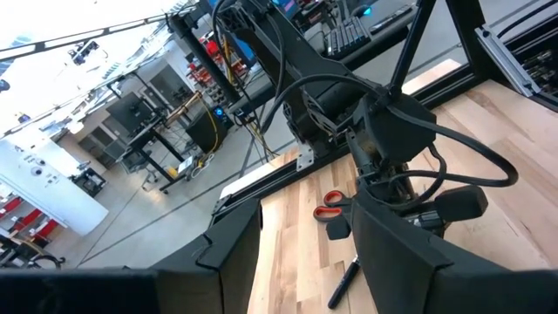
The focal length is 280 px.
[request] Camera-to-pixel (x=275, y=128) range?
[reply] 12.2 feet
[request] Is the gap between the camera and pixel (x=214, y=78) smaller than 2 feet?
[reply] Nope
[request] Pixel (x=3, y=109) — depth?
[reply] 12.9 feet
